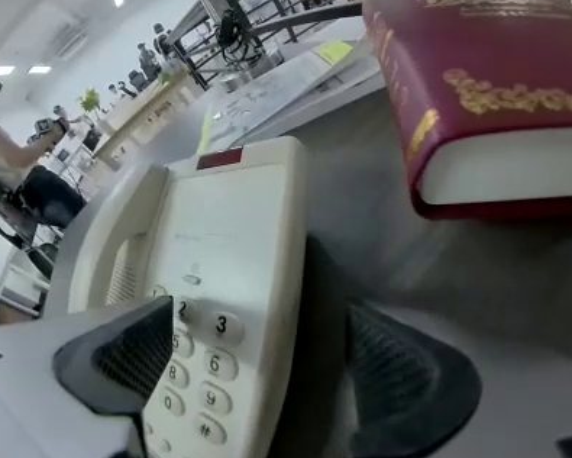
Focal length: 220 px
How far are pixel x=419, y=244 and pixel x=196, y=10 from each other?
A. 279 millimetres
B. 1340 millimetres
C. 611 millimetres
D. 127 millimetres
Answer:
B
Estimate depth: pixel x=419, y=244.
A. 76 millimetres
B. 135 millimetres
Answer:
B
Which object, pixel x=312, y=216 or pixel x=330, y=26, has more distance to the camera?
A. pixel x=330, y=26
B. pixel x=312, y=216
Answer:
A
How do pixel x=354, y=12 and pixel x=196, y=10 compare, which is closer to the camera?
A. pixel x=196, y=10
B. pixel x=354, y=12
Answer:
B
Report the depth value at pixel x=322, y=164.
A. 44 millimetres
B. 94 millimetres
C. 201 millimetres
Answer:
C
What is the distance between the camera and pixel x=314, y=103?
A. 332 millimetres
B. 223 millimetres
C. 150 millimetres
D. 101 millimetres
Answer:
B
